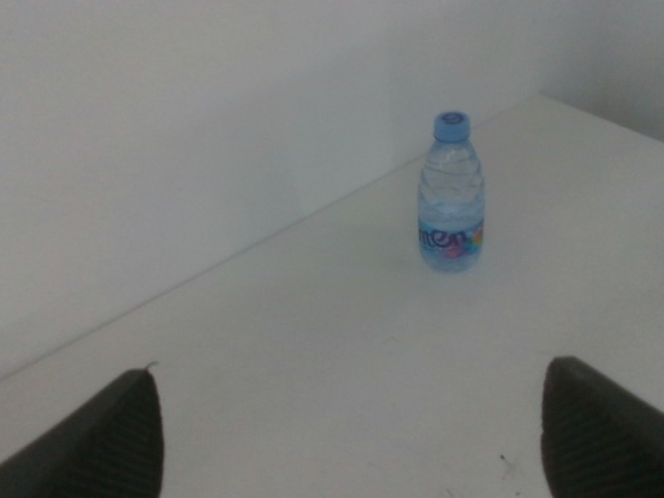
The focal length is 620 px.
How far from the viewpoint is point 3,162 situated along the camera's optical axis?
51.7 cm

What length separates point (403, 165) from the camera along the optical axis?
810 millimetres

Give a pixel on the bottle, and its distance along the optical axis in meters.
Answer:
(453, 194), 0.568 meters

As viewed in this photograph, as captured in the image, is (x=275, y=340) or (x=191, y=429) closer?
(x=191, y=429)

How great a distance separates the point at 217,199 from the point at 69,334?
20.3 cm

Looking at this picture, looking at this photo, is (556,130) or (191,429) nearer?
(191,429)

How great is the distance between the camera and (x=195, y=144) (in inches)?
24.13

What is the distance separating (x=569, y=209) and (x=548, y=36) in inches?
11.25

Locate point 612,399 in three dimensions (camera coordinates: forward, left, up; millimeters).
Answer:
(96, -43, -23)

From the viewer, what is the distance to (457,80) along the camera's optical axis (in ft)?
2.58

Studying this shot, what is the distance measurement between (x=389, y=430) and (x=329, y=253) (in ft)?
0.78

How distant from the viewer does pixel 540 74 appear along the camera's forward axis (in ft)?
2.89

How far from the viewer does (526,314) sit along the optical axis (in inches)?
23.33

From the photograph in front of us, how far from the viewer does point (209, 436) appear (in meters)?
0.54

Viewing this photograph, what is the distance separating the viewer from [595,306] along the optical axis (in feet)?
1.93

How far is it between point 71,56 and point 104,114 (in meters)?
0.06

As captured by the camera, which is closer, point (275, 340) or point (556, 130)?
point (275, 340)

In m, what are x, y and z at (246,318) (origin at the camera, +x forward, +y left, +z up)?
(0.638, 0.087, -0.071)
